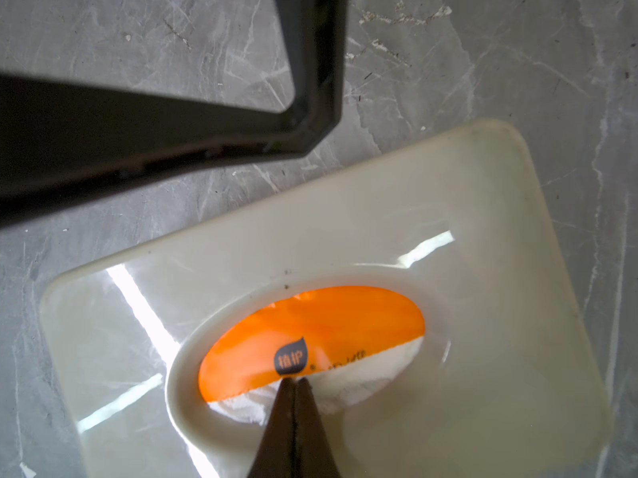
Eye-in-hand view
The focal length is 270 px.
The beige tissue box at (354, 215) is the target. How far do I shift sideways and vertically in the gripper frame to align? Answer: 22 millimetres right and 53 millimetres up
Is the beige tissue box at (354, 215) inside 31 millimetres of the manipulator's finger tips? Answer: No
